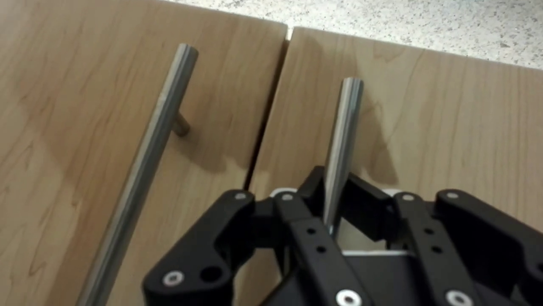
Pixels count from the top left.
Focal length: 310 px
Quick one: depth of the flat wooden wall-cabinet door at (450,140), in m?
Roughly 0.180 metres from the viewpoint.
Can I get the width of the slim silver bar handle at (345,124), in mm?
11 millimetres, roughly.
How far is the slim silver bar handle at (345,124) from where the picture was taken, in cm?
It's roughly 14.9 centimetres from the lens.
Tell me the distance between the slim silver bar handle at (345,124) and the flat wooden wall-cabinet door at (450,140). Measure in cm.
Estimated: 7.5 centimetres.
